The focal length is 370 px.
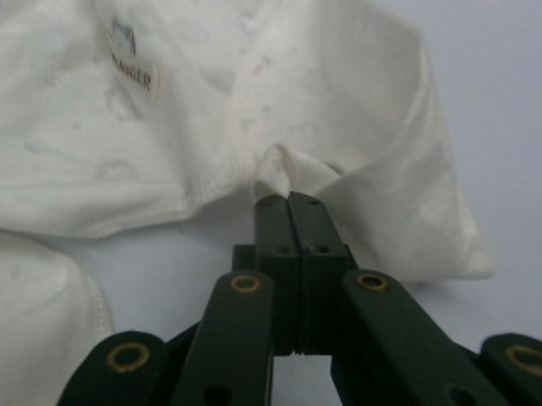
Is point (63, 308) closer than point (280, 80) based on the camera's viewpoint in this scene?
Yes

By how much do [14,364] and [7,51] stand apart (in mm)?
115

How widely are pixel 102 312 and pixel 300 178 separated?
0.074 metres

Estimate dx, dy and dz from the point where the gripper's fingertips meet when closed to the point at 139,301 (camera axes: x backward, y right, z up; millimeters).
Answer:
(-2, -45, -23)

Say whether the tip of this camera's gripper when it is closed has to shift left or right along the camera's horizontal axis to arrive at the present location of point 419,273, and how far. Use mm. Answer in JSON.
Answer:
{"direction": "right", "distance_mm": 39}

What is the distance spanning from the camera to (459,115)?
17.4 cm

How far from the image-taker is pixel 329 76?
0.165m

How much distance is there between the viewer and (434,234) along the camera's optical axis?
10.3 centimetres

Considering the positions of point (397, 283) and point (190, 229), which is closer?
point (397, 283)

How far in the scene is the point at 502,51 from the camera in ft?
0.654

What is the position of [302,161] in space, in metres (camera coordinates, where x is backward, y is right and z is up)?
(-0.113, 0.009, 0.013)

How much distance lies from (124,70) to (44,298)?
85mm

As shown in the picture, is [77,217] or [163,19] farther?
[163,19]

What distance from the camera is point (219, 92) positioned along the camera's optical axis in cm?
15.3

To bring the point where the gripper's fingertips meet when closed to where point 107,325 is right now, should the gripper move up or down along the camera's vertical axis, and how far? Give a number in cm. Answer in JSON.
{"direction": "down", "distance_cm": 2.9}

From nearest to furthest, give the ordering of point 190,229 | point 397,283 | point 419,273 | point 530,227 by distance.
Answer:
point 397,283 → point 419,273 → point 190,229 → point 530,227

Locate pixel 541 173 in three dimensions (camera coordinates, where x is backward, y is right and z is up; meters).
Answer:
(-0.167, 0.118, 0.013)

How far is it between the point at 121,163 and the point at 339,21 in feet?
0.376

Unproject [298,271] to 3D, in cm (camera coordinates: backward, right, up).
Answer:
(-7.9, 0.6, -1.5)

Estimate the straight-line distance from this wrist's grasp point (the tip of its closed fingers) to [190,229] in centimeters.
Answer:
3.4

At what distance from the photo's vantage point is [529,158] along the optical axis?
170 millimetres

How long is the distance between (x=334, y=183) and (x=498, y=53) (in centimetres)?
15.2

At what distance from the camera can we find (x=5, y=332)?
0.332 feet

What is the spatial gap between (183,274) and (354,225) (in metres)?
0.057

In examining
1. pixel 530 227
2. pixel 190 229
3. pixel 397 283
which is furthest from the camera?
pixel 530 227

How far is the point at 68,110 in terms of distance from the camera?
0.441 ft

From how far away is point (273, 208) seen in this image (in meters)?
0.099
